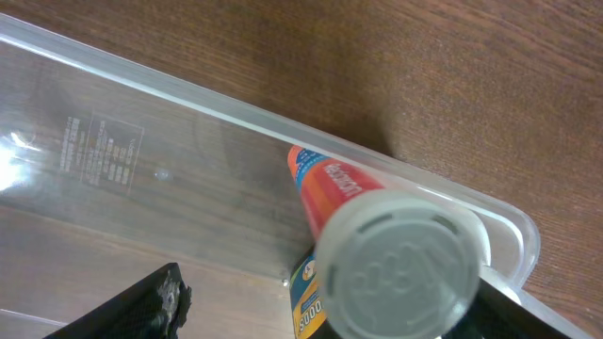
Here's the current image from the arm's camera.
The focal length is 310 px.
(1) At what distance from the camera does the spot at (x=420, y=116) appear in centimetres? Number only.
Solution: 19.8
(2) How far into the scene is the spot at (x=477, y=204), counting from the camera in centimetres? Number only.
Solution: 21.9
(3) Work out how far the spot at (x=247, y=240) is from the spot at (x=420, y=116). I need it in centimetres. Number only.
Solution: 14.4
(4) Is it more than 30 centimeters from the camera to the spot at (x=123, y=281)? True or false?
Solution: false
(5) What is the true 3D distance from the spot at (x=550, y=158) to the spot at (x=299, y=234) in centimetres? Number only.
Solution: 18.6
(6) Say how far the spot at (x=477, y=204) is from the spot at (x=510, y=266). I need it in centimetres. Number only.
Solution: 6.6
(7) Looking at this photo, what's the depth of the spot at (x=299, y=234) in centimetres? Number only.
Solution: 21.5
